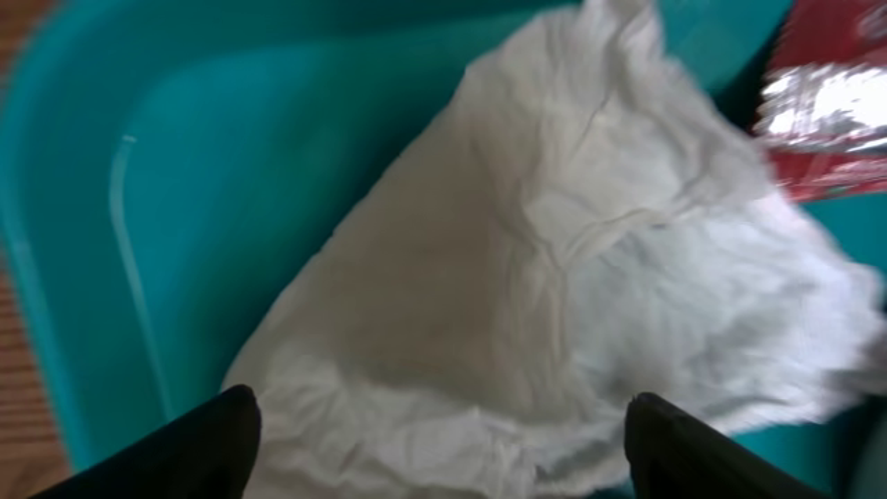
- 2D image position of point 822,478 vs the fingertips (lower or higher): lower
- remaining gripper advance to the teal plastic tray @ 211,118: 3.3 cm
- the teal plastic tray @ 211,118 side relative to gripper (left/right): left
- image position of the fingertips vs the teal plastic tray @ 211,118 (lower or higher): lower
